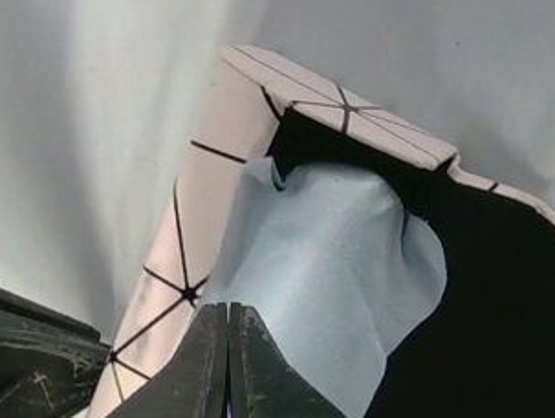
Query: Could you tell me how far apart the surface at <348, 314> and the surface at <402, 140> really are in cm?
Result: Somewhere around 4 centimetres.
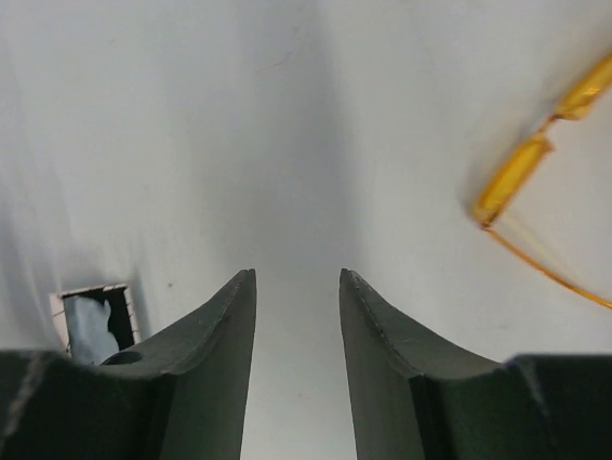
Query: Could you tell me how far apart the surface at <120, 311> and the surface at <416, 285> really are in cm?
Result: Somewhere around 25 centimetres.
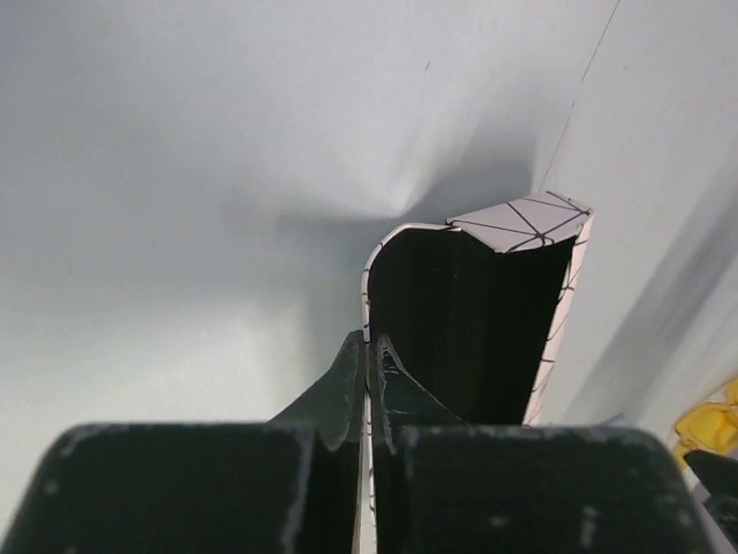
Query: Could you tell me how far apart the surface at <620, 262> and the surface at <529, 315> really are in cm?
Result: Somewhere around 11 centimetres.
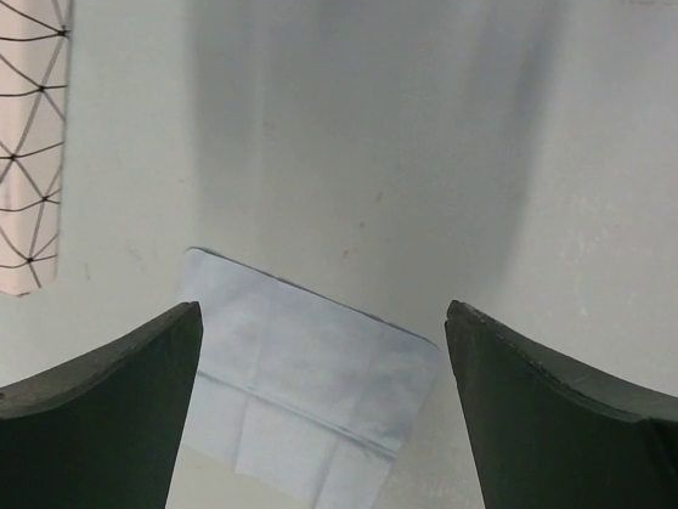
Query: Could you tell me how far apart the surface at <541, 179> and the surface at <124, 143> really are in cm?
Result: Somewhere around 19 centimetres.
